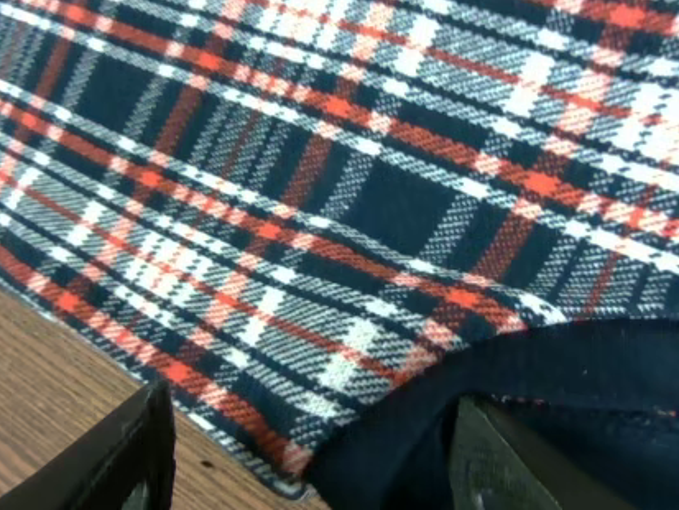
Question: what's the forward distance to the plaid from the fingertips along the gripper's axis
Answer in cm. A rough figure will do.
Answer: 5 centimetres.

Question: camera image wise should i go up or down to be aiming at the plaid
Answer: Up.

